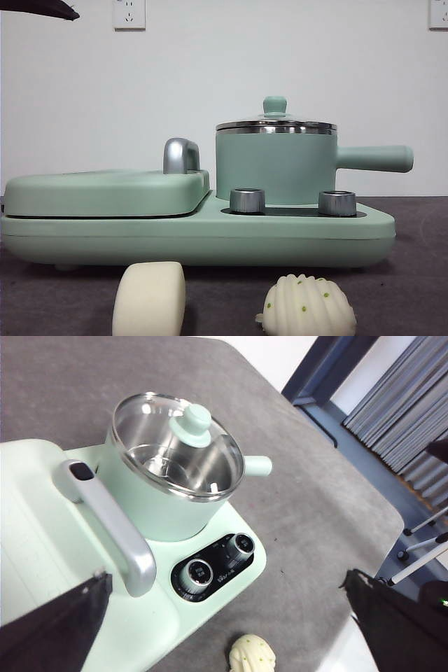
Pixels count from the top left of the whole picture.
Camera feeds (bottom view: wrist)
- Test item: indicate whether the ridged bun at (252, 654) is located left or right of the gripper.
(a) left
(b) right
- (b)
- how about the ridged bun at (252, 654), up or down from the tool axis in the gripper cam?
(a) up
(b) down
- (b)
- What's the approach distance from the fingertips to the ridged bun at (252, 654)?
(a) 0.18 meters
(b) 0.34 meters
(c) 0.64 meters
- (a)
